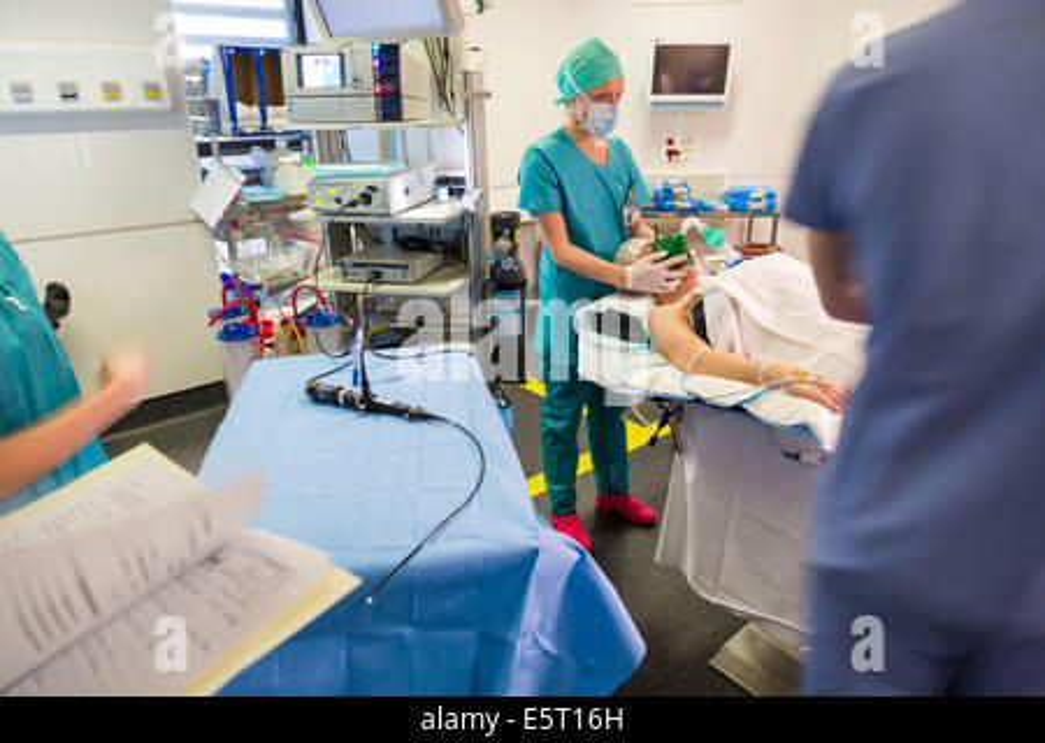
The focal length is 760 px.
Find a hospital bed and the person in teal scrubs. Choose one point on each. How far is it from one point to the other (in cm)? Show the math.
Hospital bed: at (739, 449), depth ≈ 195.6 cm
Person in teal scrubs: at (584, 272), depth ≈ 246.2 cm
Gap across the image ≈ 63.3 cm
Depth gap = 246.2 − 195.6 = 50.6 cm
Distance = √(gap across the image² + depth gap²) = √(63.3² + 50.6²) = 81.0 cm
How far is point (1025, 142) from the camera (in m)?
1.043
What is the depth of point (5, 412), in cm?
161.0
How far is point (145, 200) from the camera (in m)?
3.619
